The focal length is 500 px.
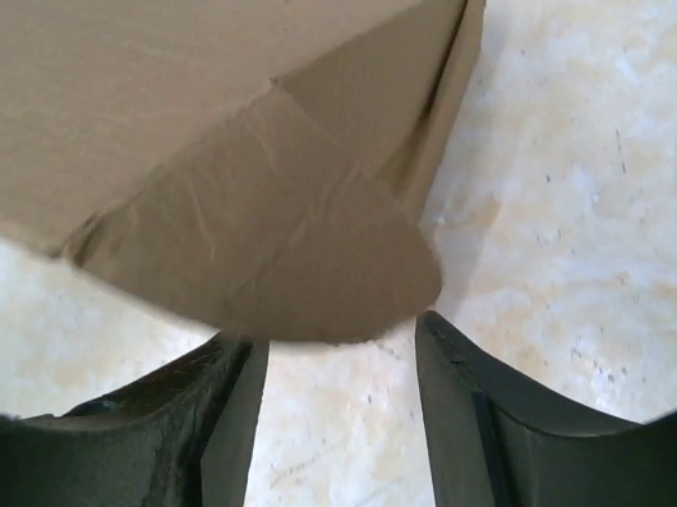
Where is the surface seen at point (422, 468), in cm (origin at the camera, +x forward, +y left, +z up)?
(27.0, -4.6, -11.7)

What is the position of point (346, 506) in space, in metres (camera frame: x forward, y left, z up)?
(0.279, -0.005, -0.142)

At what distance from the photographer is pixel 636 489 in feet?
0.14

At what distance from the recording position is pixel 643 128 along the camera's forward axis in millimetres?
261

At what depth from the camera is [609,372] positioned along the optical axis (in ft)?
0.82

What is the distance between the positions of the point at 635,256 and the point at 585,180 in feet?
0.15

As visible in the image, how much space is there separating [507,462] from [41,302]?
1.221 ft

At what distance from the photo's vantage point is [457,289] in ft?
0.91

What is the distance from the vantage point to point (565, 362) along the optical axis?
25.7 cm

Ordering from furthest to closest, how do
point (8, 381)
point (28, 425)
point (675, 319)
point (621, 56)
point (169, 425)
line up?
point (8, 381) → point (621, 56) → point (675, 319) → point (169, 425) → point (28, 425)

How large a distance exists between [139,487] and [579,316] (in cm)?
24.9

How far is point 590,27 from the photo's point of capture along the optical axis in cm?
27.5

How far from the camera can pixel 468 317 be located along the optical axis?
274 millimetres

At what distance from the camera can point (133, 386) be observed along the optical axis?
88 millimetres

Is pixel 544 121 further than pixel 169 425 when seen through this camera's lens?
Yes

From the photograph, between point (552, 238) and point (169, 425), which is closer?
point (169, 425)

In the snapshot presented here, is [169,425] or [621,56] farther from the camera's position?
[621,56]

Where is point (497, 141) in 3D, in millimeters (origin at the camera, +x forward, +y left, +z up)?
(281, -90, 64)

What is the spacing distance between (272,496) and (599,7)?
336 mm

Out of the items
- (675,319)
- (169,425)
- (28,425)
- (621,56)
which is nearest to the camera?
(28,425)

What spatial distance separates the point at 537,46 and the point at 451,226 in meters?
0.11

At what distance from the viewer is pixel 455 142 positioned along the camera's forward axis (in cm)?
28.8

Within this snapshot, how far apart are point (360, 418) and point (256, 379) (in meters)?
0.17
